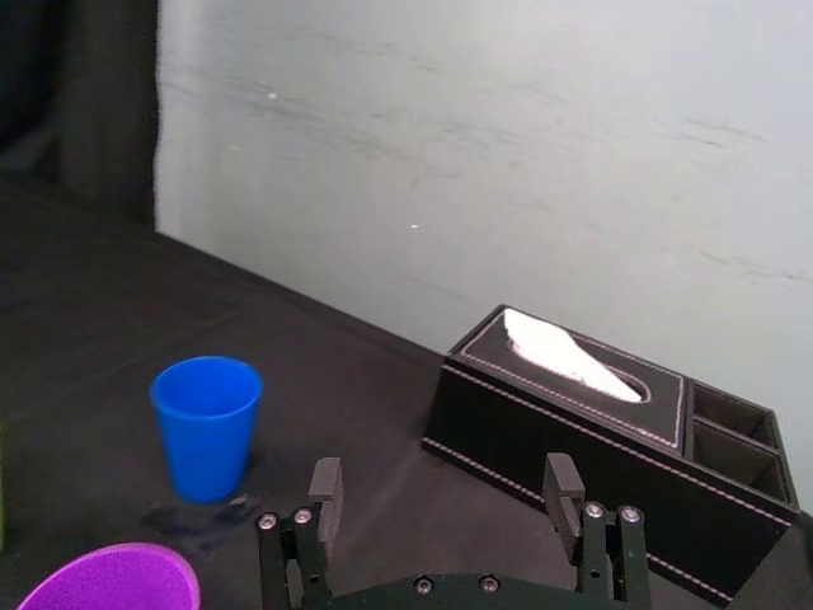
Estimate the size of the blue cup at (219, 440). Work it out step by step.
Actual size: about 9.5 cm
Endpoints: (198, 357), (232, 492)
Size in pixels = sqrt((232 - 198)^2 + (492 - 357)^2) = 139 px
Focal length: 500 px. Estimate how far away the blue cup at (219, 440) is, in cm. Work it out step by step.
Distance = focal length * actual size / size in pixels = 500 * 9.5 / 139 = 34.2 cm
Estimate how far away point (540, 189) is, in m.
0.70
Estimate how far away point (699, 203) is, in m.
0.61
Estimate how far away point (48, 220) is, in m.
0.67
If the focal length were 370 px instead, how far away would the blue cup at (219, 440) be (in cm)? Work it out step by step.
Distance = focal length * actual size / size in pixels = 370 * 9.5 / 139 = 25.3 cm
